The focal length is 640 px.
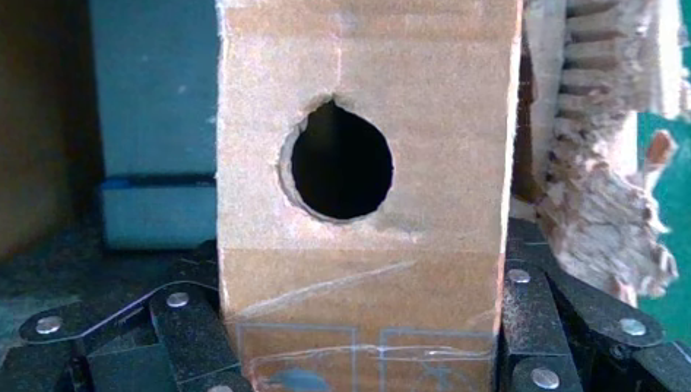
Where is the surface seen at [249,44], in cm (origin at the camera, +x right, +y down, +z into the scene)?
(-1.5, -2.4, 10.0)

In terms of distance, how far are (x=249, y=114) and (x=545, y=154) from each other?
0.444 ft

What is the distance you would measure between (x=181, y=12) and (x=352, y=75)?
0.285 meters

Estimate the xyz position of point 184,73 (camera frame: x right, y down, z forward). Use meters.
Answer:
(-0.091, -0.070, 0.364)

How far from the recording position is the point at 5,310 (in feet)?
1.025

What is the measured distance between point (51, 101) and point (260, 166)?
1.088 feet

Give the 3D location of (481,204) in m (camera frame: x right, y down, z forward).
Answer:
(0.022, 0.001, 0.101)

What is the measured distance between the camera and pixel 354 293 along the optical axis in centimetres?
10.6

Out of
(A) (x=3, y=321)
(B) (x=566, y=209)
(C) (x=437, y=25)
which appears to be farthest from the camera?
(A) (x=3, y=321)

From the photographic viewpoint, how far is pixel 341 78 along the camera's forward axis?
0.325ft

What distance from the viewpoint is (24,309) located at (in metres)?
0.314

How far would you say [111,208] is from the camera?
0.364m

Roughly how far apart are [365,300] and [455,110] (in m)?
0.034

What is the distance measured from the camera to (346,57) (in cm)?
9.9

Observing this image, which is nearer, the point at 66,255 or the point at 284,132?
the point at 284,132

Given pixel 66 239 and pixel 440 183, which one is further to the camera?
pixel 66 239

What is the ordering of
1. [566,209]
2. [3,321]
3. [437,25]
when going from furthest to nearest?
1. [3,321]
2. [566,209]
3. [437,25]

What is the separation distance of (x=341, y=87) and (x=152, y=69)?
291mm

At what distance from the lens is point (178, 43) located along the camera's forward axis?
36.0 cm

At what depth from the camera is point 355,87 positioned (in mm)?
99

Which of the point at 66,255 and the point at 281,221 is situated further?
the point at 66,255

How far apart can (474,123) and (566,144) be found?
0.379 feet

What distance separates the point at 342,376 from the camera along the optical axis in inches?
4.32
